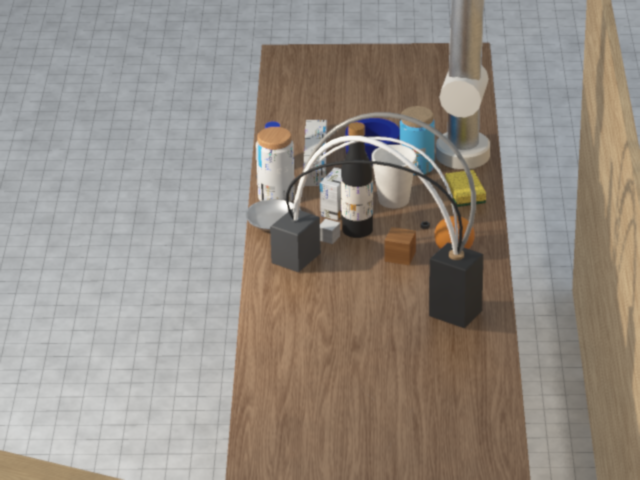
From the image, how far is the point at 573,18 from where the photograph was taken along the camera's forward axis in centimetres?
654.6

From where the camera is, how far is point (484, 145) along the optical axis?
4.59 m

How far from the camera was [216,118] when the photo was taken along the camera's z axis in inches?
240.41

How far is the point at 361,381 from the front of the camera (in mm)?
3990

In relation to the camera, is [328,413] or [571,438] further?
[571,438]

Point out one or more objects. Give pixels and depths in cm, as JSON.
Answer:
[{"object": "jar", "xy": [419, 136], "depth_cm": 450.5}, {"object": "bowl", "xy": [267, 213], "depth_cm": 444.6}]

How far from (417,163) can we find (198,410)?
2.817ft

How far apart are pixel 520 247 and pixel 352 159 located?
1.34 m

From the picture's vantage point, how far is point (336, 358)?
404.9cm

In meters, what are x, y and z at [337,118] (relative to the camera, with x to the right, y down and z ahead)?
(0.037, -0.254, 4.758)

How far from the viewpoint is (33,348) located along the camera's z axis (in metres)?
5.24

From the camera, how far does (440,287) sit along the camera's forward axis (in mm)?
4099

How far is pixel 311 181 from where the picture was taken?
178.32 inches

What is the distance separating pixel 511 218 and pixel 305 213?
1.46 m

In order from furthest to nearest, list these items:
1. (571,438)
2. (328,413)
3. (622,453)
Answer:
(571,438), (622,453), (328,413)

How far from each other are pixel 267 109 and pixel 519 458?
1262 mm

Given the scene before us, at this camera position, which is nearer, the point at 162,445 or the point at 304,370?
the point at 304,370

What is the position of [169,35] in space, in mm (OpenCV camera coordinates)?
(-430, -584, 6507)
